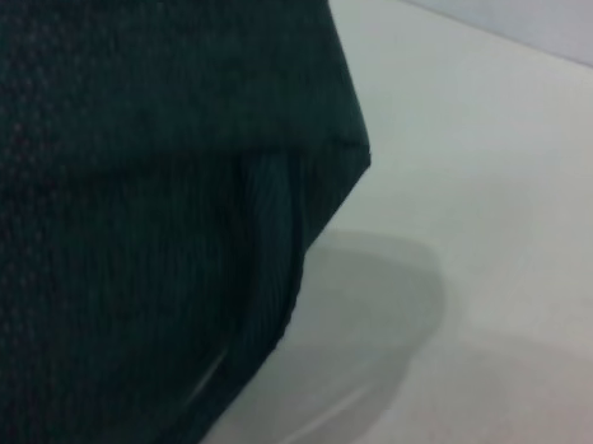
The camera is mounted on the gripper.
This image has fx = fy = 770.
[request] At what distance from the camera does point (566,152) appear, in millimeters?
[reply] 407
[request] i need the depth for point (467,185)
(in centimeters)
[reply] 39.4
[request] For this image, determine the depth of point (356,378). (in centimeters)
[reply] 30.0
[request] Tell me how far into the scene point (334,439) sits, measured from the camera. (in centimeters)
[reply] 27.9
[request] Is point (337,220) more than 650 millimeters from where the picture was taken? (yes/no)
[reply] no
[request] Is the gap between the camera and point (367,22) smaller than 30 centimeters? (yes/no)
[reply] no
